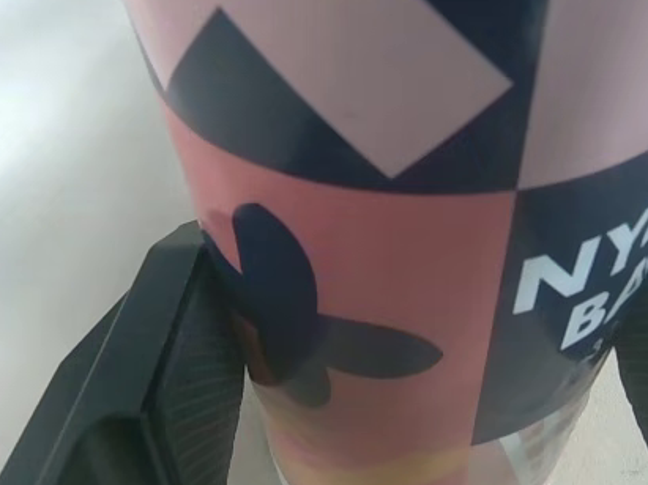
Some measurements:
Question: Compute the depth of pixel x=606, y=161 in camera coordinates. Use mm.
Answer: 51 mm or so.

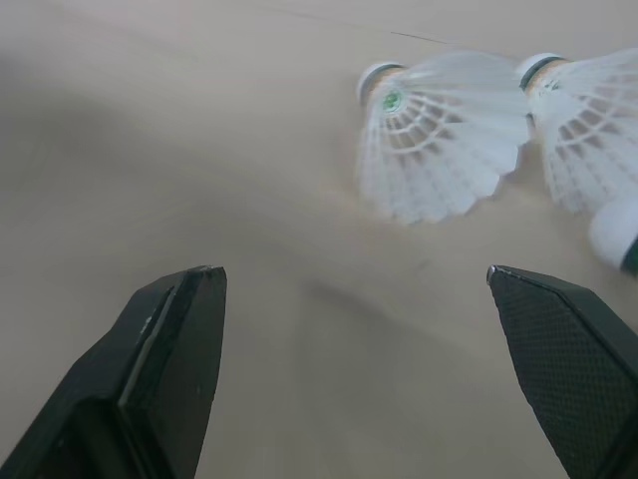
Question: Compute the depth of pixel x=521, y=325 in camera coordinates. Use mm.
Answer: 86 mm or so.

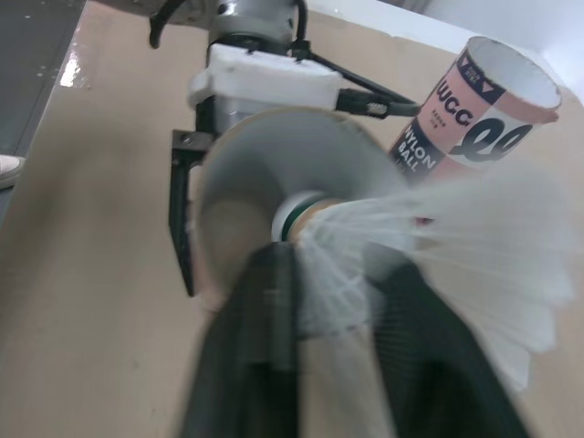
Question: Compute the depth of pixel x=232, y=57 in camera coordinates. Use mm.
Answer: 146 mm or so.

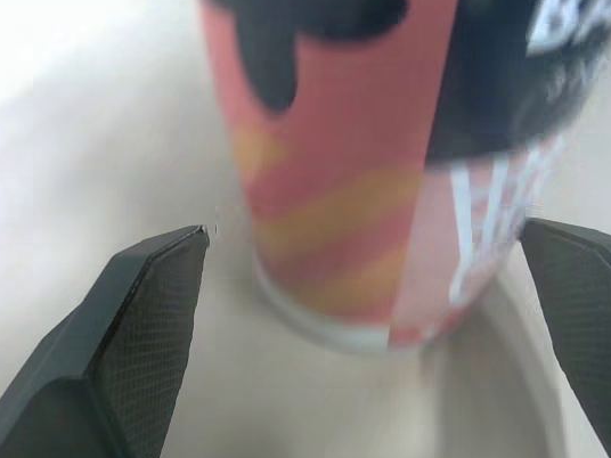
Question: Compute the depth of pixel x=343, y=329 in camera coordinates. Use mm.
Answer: 93 mm or so.

